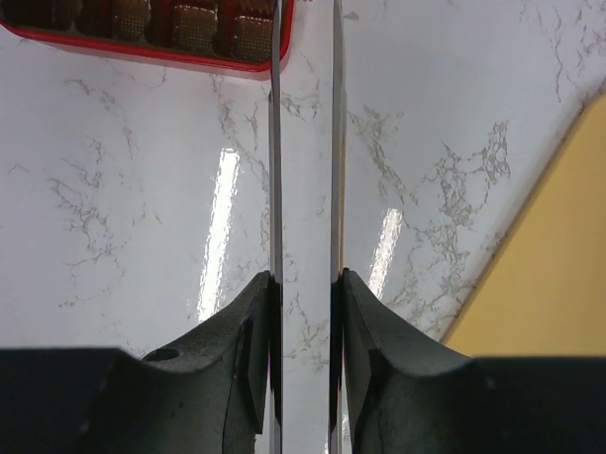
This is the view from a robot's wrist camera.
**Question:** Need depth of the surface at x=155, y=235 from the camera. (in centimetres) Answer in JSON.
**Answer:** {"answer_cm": 33.3}

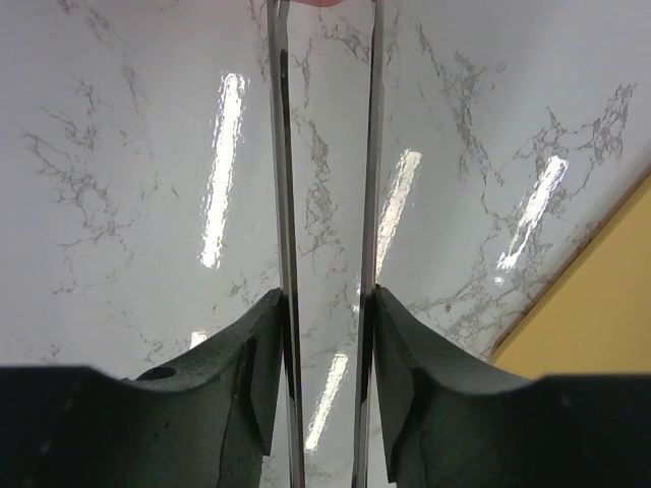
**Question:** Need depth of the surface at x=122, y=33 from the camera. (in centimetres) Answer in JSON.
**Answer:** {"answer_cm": 21.7}

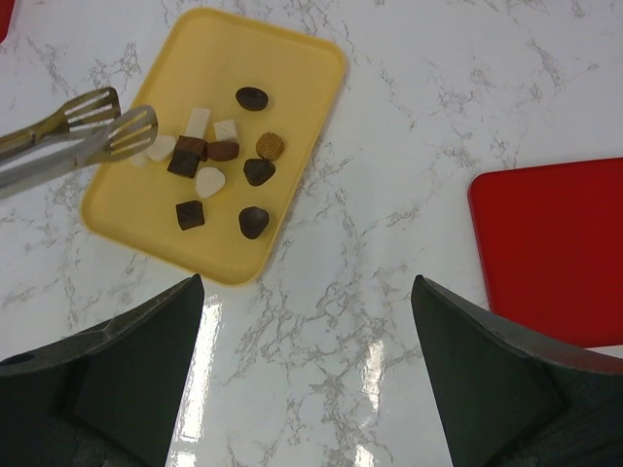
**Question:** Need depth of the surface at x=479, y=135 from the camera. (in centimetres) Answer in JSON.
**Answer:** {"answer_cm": 42.1}

